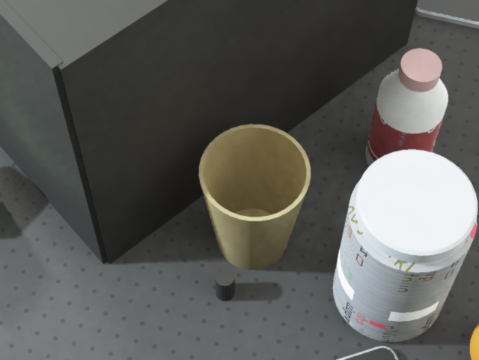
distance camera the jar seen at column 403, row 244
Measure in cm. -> I'd say 63.4 centimeters.
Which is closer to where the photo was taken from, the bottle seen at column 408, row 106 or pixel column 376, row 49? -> The bottle seen at column 408, row 106 is in front.
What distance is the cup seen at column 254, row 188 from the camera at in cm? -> Looks like 79.0 centimeters.
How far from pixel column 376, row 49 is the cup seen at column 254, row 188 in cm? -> About 17.4 centimeters apart.
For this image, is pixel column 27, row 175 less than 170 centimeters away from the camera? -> Yes.
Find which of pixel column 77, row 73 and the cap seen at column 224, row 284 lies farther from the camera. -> The more distant is the cap seen at column 224, row 284.
